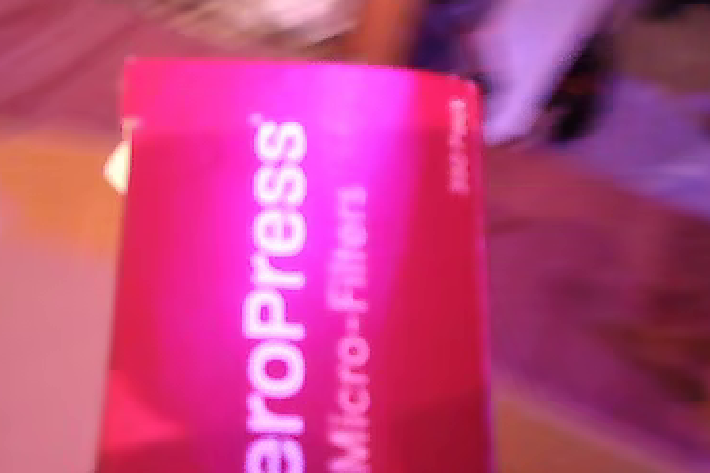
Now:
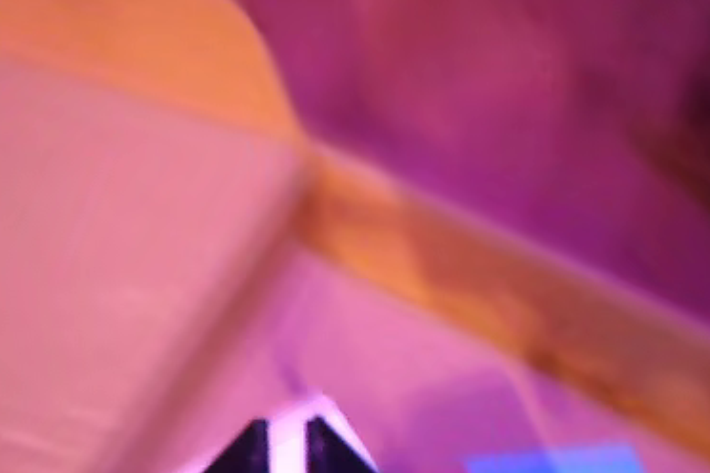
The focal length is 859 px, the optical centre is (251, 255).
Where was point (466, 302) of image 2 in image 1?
hidden
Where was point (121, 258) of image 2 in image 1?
hidden
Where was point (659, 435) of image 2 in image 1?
out of view
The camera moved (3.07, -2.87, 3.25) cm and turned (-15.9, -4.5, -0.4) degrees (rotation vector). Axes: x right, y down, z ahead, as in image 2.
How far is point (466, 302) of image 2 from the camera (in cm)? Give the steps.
In image 1: hidden, so can't triangulate
Depth by eye: about 31.5 cm
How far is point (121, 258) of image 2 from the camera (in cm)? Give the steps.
In image 1: hidden, so can't triangulate
Depth by eye: about 31.6 cm
